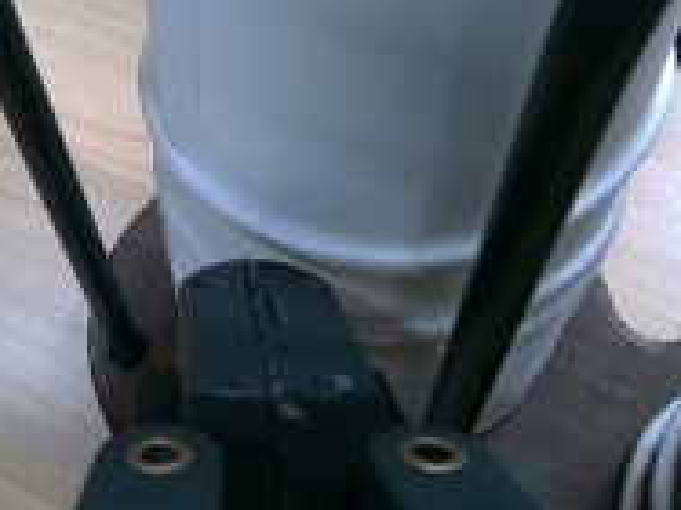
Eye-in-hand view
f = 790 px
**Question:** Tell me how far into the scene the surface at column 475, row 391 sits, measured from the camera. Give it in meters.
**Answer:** 0.079 meters

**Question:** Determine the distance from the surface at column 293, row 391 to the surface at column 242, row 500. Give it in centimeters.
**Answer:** 1.2 centimeters

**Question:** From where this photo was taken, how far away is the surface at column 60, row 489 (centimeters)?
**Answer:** 15.3 centimeters

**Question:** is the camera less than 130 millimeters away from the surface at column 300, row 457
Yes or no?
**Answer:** yes

